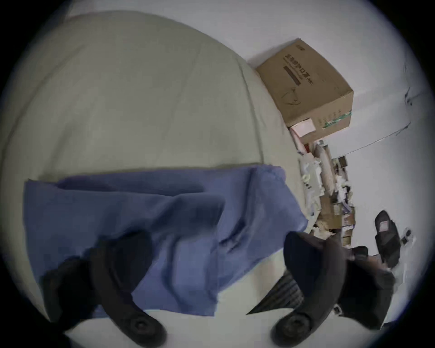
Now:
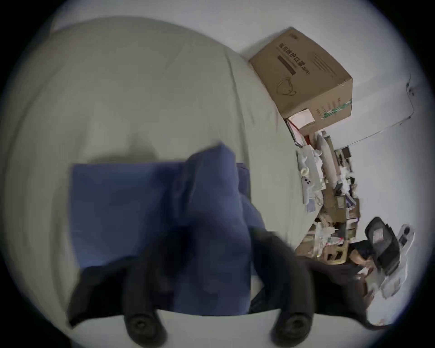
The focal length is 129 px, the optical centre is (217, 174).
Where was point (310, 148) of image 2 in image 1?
[311, 155]
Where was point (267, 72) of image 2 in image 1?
[273, 80]
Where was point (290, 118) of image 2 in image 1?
[293, 127]
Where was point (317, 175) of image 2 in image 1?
[317, 182]
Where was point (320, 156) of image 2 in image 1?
[319, 164]
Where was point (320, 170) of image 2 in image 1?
[319, 178]
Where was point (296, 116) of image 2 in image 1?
[298, 125]
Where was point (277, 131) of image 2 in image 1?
[283, 137]
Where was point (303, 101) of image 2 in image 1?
[306, 111]
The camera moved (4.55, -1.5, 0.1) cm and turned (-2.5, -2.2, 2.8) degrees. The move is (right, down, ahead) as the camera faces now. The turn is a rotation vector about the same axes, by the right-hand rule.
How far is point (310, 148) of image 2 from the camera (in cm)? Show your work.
Same point in image 1: (311, 155)
Lens distortion: too large to triangulate
Depth ≈ 64.7 cm
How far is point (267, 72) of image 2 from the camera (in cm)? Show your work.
Same point in image 1: (273, 80)
Lens distortion: too large to triangulate
Depth ≈ 66.6 cm
